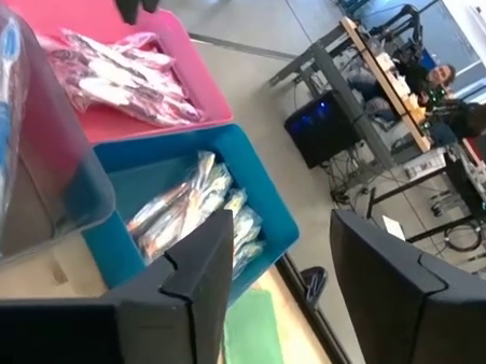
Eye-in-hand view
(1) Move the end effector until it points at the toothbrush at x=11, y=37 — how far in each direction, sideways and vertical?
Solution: I'd say 20.3 centimetres left and 5.6 centimetres up.
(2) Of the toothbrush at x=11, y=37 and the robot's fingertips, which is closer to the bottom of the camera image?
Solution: The robot's fingertips are nearer the bottom of the camera image than the toothbrush at x=11, y=37.
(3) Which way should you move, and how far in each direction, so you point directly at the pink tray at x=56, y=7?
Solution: That's 22.5 centimetres left and 8.6 centimetres up.
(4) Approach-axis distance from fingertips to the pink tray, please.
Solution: 31.2 centimetres from the fingertips.
